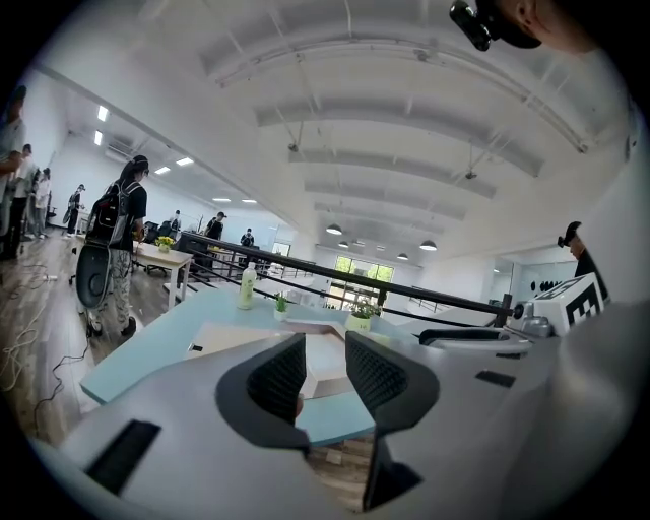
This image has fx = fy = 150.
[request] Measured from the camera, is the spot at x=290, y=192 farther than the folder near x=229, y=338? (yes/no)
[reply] Yes
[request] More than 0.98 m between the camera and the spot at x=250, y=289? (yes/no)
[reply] No
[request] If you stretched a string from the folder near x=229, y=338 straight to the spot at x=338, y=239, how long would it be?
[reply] Around 6.65 m, point to point.
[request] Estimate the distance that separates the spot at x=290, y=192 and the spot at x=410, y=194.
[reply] My estimate is 3.86 m.
